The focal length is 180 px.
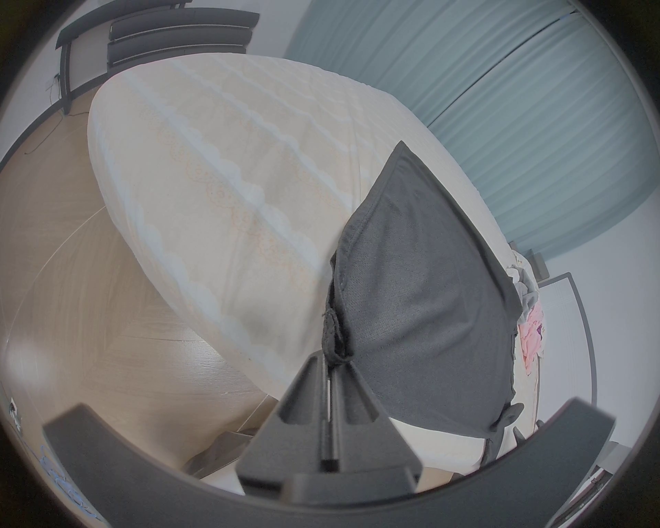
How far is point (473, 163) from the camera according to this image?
1078mm

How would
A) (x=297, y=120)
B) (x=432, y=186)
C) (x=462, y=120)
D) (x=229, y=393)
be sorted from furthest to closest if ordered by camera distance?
(x=462, y=120) > (x=229, y=393) > (x=432, y=186) > (x=297, y=120)

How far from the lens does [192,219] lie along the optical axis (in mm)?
98

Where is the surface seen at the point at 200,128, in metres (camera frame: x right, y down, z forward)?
(-0.118, -0.124, 0.116)

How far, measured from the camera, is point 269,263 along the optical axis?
114 mm

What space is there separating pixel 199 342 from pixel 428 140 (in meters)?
1.152

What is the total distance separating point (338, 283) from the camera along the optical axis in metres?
0.126

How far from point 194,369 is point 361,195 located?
1.754 feet

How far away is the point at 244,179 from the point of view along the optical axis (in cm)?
12.3

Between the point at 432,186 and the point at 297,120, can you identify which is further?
the point at 432,186

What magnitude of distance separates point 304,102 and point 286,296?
29.9 cm

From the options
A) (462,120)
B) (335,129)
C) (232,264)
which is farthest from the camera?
(462,120)

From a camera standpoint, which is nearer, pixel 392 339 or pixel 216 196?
pixel 216 196

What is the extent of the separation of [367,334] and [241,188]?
0.480 feet

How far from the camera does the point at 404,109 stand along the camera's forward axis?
792 millimetres

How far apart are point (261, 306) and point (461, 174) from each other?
1.114 meters

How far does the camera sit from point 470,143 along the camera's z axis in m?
1.001

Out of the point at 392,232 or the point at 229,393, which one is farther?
the point at 229,393

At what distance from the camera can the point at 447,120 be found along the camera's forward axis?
0.989m

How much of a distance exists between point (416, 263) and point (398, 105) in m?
1.098

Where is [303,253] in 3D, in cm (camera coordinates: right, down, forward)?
(-1.9, -0.7, 12.9)

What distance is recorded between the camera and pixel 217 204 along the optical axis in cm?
10.8

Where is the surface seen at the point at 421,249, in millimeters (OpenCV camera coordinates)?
(116, -18, 210)
